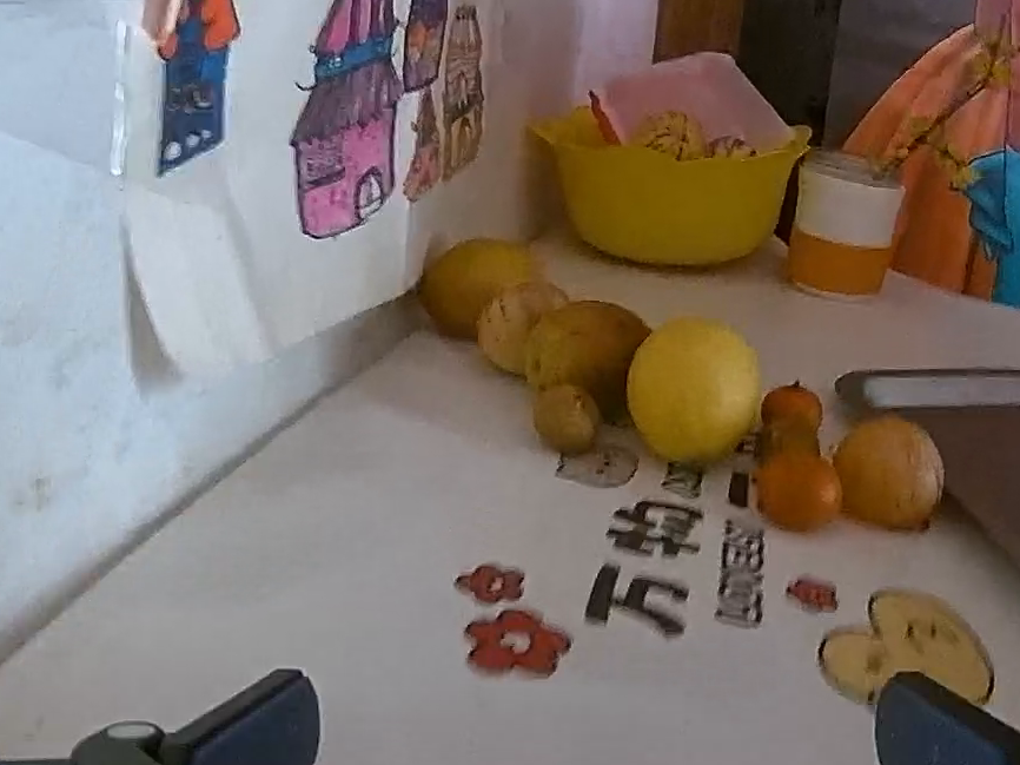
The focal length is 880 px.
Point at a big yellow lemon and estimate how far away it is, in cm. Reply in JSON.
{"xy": [691, 375], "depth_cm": 34.7}
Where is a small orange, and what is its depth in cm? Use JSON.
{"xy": [802, 496], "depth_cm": 32.3}
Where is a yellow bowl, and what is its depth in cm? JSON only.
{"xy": [638, 204], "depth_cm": 59.9}
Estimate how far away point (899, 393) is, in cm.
45.8
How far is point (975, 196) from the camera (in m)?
0.905
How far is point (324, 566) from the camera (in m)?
0.272
